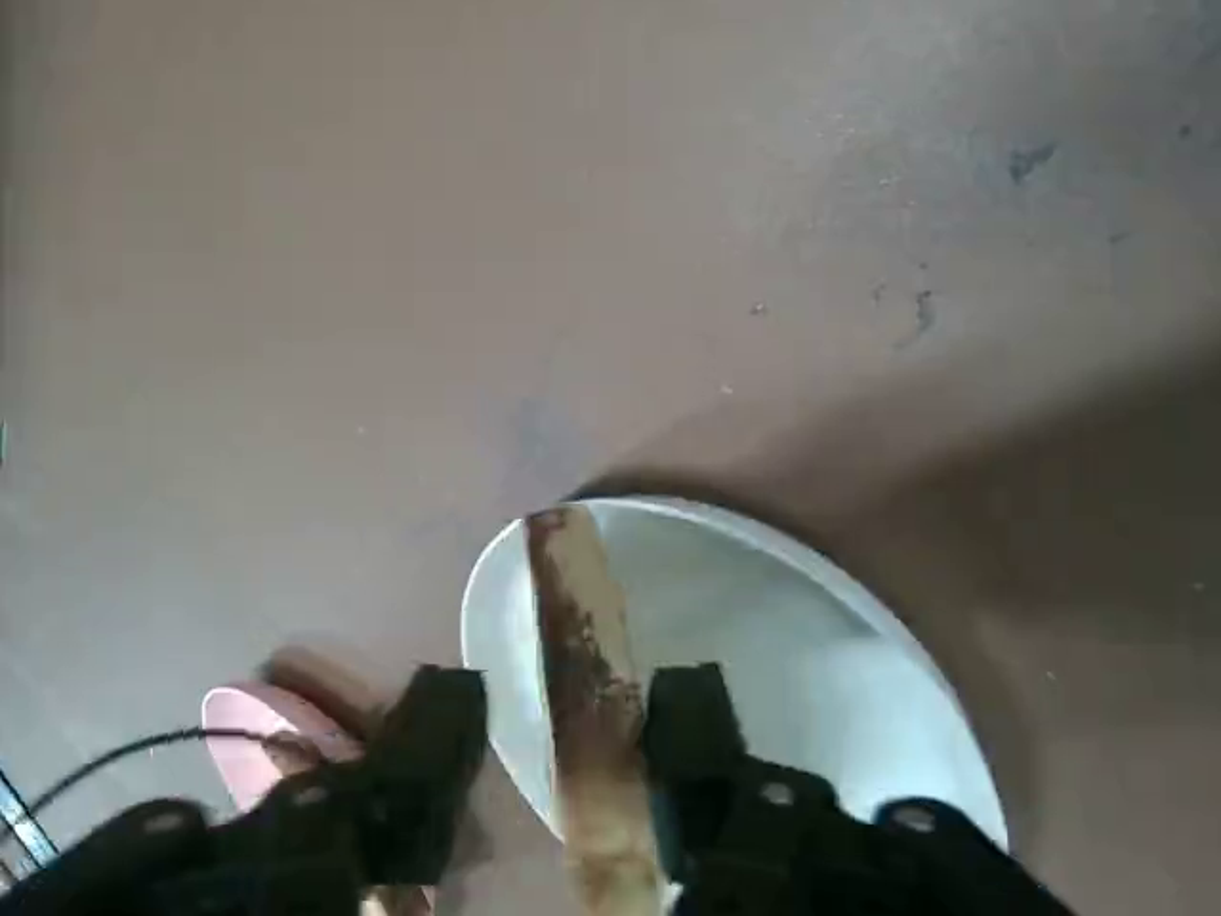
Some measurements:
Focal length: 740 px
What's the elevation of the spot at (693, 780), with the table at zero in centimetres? 10.0 centimeters
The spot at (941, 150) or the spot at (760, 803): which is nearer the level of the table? the spot at (941, 150)
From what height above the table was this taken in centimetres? 16.6 centimeters
